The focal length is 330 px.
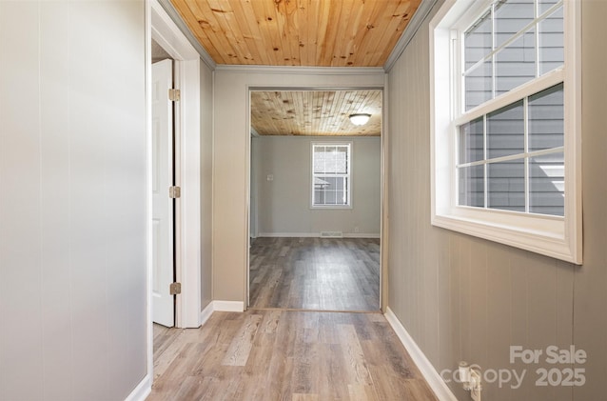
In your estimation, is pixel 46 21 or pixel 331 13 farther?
pixel 331 13

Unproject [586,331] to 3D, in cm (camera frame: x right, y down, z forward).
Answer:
(74, 35, 86)

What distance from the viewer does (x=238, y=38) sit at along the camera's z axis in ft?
8.07

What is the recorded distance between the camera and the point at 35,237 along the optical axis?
3.47 ft

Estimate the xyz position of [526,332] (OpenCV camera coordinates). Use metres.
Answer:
(0.75, 0.45, 1.11)

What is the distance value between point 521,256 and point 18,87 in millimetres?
1701

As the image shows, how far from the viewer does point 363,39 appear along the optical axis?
96.5 inches

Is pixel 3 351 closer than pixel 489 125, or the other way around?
pixel 3 351

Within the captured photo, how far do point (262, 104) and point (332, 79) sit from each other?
1956 millimetres

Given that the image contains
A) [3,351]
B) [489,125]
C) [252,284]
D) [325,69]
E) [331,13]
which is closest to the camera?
[3,351]

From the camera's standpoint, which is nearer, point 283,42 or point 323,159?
point 283,42

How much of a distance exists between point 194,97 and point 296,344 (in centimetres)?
208

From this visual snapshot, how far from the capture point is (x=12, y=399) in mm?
987

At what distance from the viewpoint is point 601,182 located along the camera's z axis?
0.81 m

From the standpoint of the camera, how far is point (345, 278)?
14.0 feet

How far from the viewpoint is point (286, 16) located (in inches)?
84.3

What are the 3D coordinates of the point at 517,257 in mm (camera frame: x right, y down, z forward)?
(742, 199, 1139)

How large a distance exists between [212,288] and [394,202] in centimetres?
183

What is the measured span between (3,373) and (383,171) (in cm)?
276

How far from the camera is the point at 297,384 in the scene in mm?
1896

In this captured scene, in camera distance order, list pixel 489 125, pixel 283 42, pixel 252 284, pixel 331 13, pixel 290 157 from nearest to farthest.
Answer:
pixel 489 125, pixel 331 13, pixel 283 42, pixel 252 284, pixel 290 157

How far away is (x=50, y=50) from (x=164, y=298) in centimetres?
208

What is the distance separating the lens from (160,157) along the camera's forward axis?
8.66 feet
